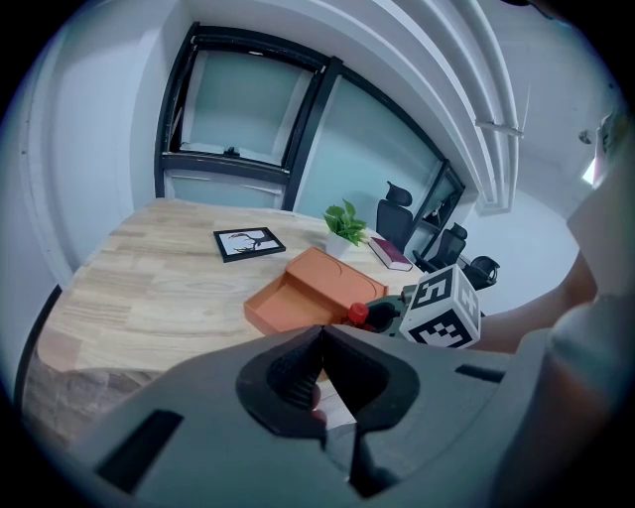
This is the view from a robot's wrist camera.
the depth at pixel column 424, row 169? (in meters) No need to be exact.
1.39 m
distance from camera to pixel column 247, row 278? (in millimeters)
357 mm
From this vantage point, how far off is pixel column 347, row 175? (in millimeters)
1189 mm
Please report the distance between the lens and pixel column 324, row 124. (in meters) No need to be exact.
0.89 m
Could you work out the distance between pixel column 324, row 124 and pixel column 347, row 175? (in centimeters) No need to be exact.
45 cm
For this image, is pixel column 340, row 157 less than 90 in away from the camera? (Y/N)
Y
